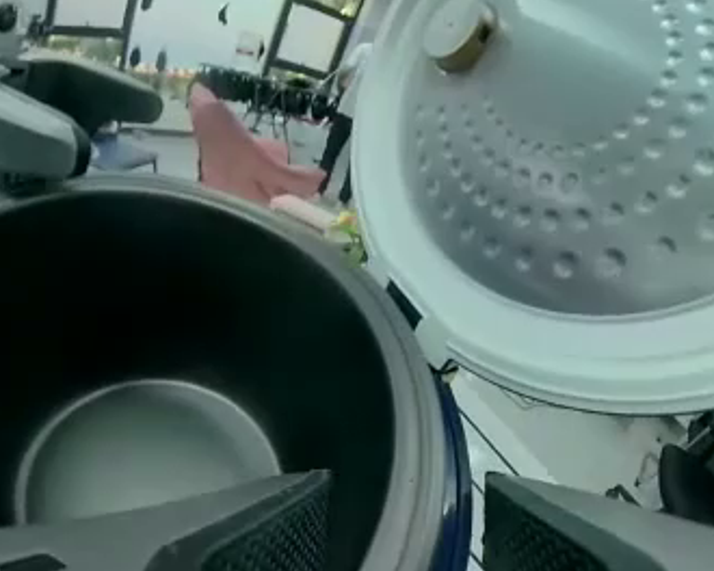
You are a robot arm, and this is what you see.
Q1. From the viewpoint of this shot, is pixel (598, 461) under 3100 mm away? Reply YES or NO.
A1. YES.

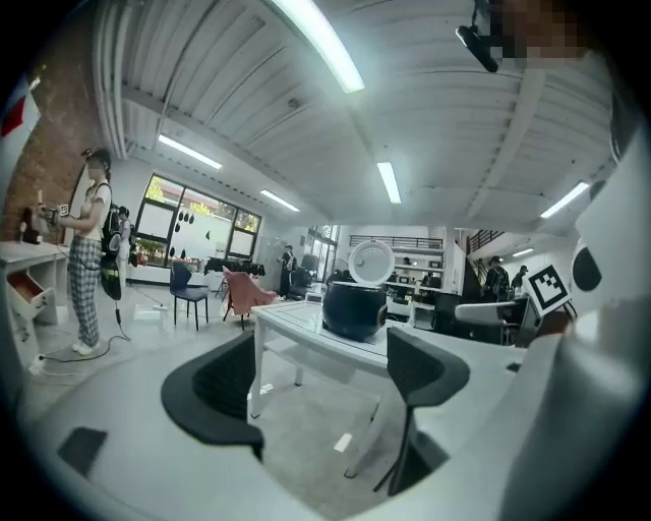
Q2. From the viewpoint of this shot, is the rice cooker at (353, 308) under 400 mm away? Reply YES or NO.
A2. NO.

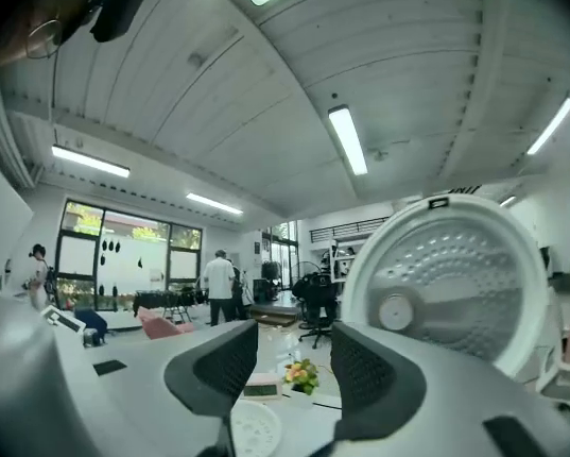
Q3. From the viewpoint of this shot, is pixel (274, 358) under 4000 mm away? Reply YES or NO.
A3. YES.

